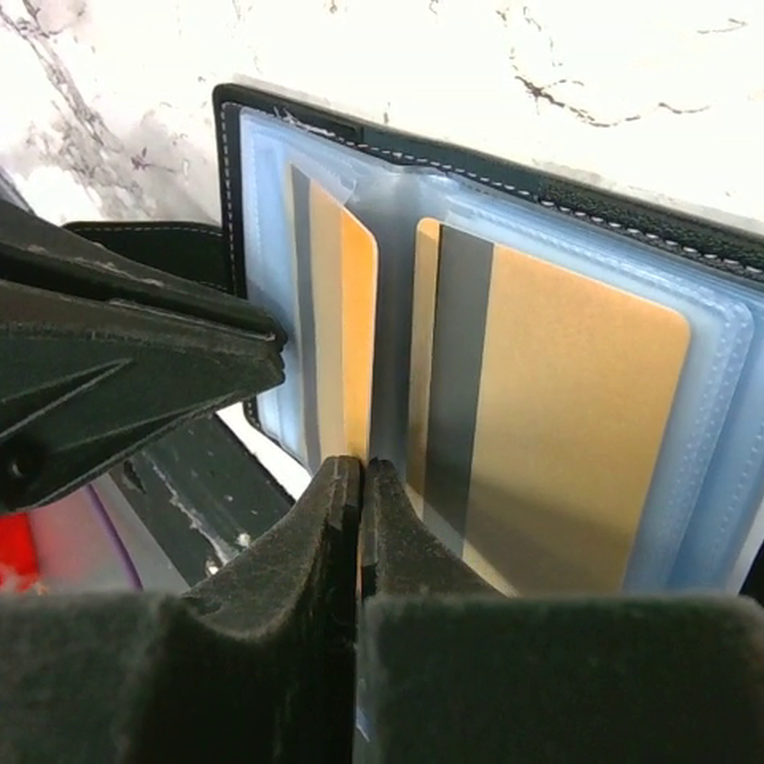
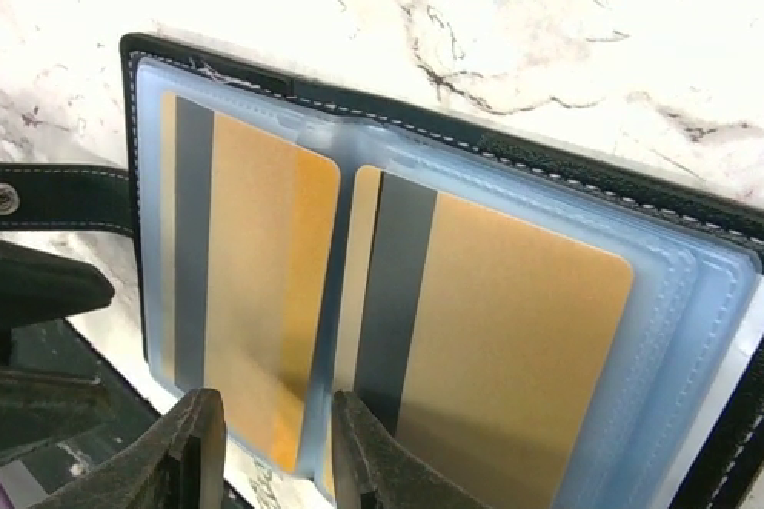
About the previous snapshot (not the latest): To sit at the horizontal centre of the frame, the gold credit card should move left.
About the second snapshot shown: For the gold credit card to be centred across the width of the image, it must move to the right.
